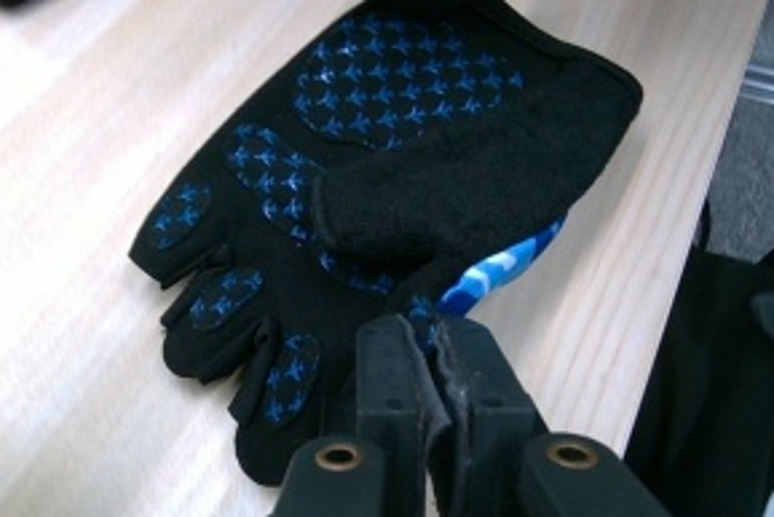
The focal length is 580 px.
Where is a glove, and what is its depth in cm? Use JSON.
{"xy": [413, 151], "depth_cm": 11.9}
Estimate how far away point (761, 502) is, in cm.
19.4
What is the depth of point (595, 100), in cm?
13.0
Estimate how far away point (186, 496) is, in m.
0.119
